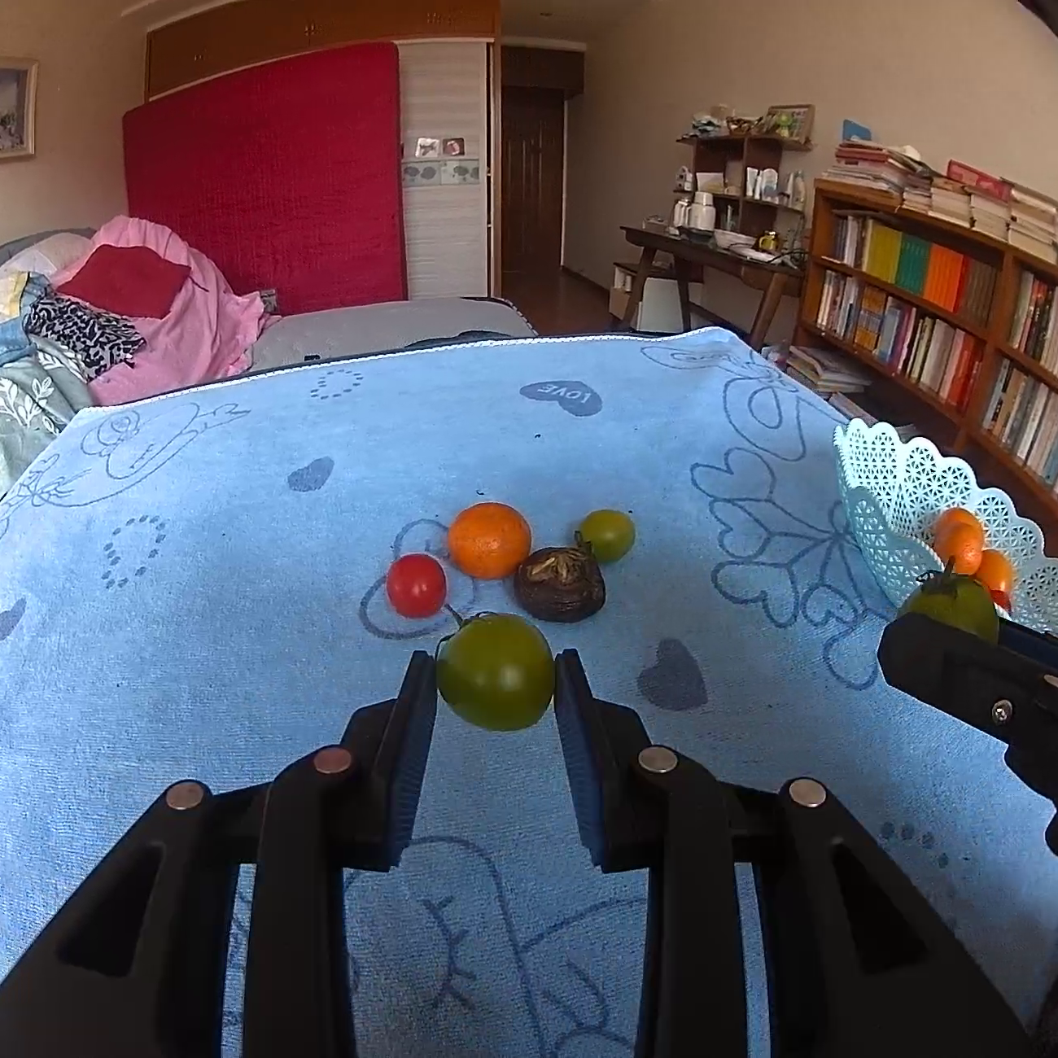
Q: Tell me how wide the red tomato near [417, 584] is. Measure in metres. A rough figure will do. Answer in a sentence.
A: The red tomato near [417, 584] measures 0.03m across.
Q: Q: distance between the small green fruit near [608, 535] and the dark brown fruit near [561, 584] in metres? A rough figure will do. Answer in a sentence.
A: Measured point to point, the small green fruit near [608, 535] and the dark brown fruit near [561, 584] are 0.04m apart.
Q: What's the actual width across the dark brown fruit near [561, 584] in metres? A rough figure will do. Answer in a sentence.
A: A grasp on the dark brown fruit near [561, 584] requires a jaw opening of about 0.04m.
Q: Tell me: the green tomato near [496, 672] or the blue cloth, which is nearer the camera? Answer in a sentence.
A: Between the blue cloth and the green tomato near [496, 672], the nearer to the camera turns out to be the green tomato.
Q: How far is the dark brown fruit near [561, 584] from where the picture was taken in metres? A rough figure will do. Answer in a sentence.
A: The dark brown fruit near [561, 584] is at a depth of 0.22m.
